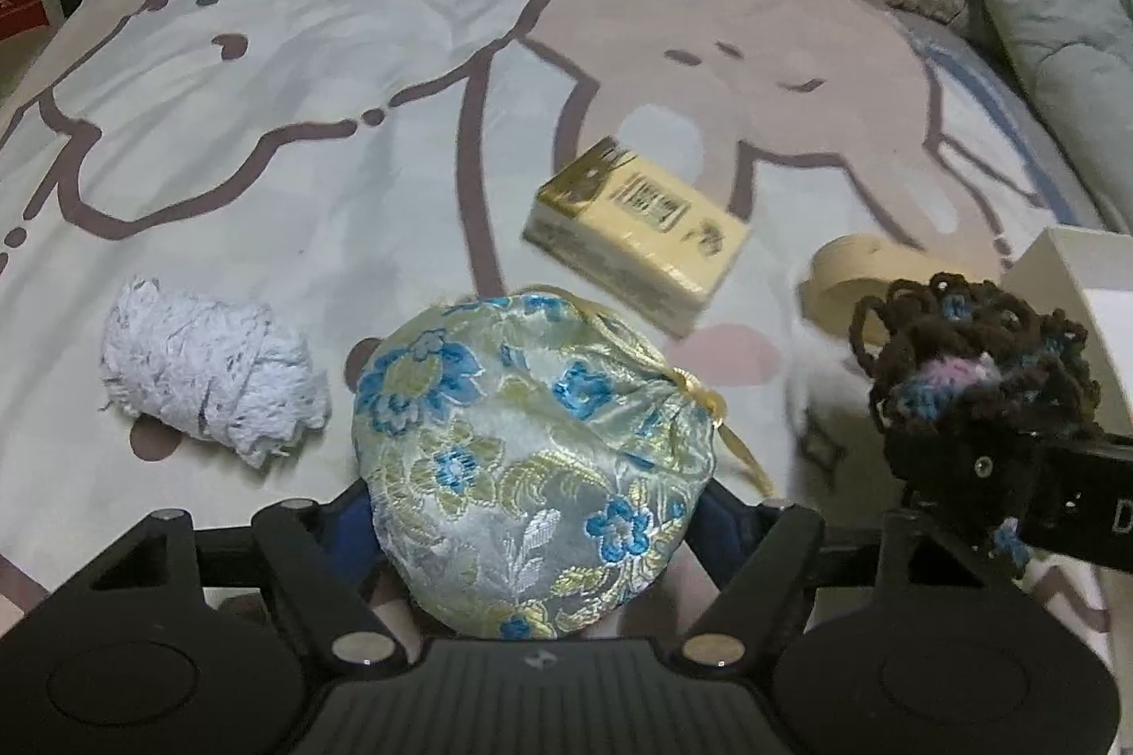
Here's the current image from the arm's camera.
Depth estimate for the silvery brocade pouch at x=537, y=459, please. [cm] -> It's roughly 11.8 cm from the lens.
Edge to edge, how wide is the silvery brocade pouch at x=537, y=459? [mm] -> Looks like 78 mm.
